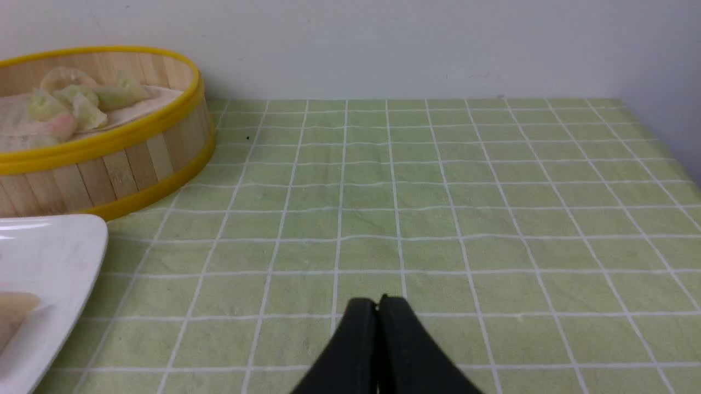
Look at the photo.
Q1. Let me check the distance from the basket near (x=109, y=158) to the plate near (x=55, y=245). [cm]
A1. Looks like 7.6 cm.

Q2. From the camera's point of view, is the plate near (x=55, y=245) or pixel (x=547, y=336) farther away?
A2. The plate near (x=55, y=245) is further away.

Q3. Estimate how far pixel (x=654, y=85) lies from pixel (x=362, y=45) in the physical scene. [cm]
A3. Straight line: 35.1 cm.

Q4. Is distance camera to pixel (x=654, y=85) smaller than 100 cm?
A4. yes

